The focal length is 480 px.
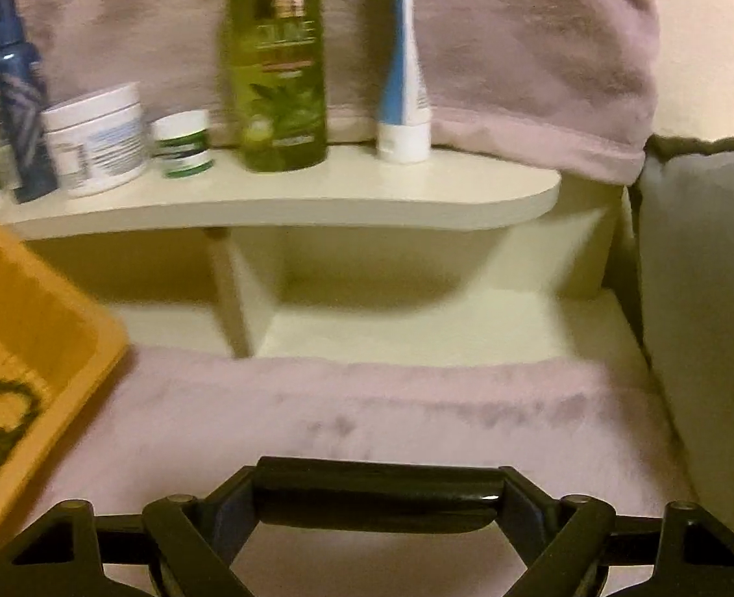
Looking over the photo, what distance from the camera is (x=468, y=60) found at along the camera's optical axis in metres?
0.243

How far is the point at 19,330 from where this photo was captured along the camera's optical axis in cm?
24.2

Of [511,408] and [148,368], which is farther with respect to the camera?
[148,368]

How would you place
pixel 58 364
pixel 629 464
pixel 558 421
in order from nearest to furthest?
pixel 629 464 → pixel 558 421 → pixel 58 364

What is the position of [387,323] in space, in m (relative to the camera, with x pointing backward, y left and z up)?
(-0.306, -0.013, -0.016)

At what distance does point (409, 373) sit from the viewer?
0.259 m

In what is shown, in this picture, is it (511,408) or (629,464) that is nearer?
(629,464)

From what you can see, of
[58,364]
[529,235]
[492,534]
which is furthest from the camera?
[529,235]

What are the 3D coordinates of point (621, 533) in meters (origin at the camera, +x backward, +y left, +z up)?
(-0.074, -0.048, -0.042)

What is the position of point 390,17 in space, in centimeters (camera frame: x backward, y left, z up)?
(-23.3, -1.2, 15.3)

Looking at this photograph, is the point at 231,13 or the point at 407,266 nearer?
the point at 231,13

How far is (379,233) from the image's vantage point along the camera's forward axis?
0.327 meters

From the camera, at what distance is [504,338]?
292 millimetres

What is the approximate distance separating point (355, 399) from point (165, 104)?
0.711 feet

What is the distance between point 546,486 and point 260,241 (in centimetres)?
20.4

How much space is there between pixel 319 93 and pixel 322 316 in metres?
0.141

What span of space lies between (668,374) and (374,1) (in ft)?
0.819

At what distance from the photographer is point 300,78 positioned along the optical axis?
22.3 cm

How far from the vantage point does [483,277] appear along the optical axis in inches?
13.11

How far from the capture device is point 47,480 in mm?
196

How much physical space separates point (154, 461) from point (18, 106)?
23.9 cm

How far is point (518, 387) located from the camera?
245mm

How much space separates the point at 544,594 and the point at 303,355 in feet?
0.763
